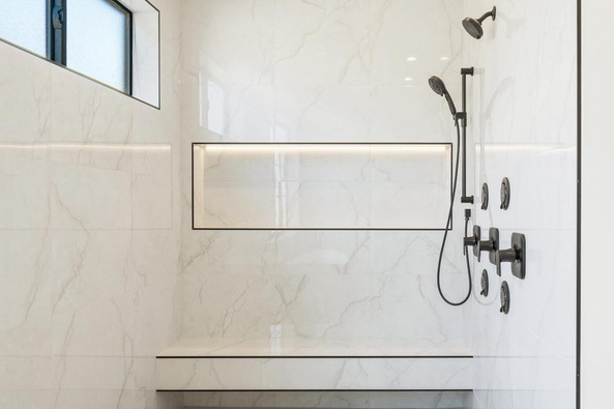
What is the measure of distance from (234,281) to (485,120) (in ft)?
5.53

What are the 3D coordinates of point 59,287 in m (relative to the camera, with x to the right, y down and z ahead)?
(-0.87, 0.30, 2.15)

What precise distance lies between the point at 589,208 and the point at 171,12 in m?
2.65

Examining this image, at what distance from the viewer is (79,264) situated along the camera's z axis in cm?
228

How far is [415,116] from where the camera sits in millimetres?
3147

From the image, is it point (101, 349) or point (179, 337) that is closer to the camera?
point (101, 349)

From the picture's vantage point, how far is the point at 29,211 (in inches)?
78.5

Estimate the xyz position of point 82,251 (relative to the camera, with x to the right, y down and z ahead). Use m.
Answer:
(-0.85, 0.18, 2.30)

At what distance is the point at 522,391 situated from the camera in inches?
68.2

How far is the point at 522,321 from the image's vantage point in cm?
175

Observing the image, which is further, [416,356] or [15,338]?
[416,356]

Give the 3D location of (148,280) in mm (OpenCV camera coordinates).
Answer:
(-760, 372, 2873)

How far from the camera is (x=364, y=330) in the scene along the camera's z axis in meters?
3.18

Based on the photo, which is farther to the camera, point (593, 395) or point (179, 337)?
point (179, 337)

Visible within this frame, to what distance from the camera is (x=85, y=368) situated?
230cm

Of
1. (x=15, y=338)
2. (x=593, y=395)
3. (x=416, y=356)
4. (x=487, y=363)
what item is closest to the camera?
(x=593, y=395)

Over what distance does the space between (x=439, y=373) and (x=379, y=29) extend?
1928 mm

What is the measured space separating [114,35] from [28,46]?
717 millimetres

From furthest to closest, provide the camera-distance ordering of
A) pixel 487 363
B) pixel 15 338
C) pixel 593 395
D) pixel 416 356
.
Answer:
pixel 416 356 > pixel 487 363 > pixel 15 338 > pixel 593 395

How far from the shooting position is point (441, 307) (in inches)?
123

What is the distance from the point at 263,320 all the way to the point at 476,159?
1.52 metres

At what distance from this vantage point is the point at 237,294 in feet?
10.8

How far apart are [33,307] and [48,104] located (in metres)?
0.69
